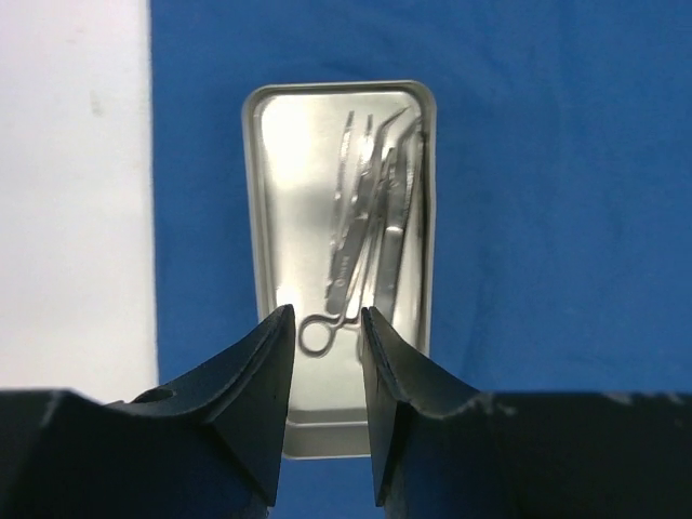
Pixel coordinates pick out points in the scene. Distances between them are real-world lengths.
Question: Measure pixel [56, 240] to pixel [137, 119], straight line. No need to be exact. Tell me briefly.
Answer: Approximately 8 centimeters.

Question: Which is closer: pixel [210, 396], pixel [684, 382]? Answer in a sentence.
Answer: That's pixel [210, 396].

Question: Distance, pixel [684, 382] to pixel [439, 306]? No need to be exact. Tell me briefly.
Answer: Roughly 17 centimeters.

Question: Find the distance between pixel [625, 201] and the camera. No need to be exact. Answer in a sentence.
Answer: I'd estimate 24 centimeters.

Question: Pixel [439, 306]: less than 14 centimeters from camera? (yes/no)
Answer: no

